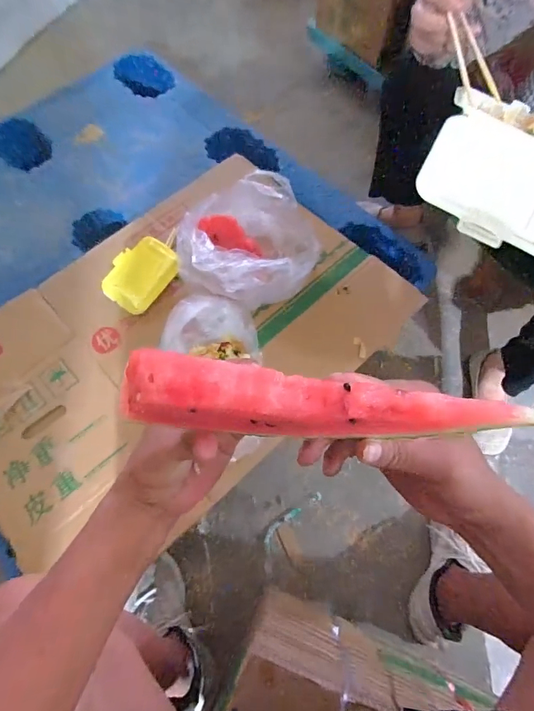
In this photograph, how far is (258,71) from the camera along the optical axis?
1.615m

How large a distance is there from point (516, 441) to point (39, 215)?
123.8 centimetres

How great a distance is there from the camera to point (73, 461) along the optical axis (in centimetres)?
72.5

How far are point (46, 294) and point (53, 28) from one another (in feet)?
4.744

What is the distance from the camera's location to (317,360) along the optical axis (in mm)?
856

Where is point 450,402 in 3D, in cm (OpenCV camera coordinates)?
(8.0, 2.0, 17.4)

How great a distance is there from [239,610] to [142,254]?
731 millimetres

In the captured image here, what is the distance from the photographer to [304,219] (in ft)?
2.780

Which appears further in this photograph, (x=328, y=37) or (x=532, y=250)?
(x=328, y=37)

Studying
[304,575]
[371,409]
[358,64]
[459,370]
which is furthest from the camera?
[358,64]

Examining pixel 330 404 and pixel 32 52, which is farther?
pixel 32 52

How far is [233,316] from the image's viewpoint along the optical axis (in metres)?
0.797

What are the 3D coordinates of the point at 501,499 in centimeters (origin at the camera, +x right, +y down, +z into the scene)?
(15.5, 9.5, 26.2)

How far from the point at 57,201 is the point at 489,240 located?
1.032 meters

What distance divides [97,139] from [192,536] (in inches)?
42.89

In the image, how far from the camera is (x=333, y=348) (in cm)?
85.8

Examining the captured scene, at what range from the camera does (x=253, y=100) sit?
166.9 cm

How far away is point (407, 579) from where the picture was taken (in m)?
0.762

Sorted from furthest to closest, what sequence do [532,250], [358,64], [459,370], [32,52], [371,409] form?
[32,52]
[358,64]
[459,370]
[532,250]
[371,409]

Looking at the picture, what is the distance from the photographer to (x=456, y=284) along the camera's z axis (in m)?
0.977

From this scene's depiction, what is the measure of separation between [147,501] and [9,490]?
0.548 metres

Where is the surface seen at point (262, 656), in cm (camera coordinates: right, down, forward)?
(-0.6, 35.0, 46.2)

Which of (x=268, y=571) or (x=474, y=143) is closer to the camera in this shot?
(x=474, y=143)
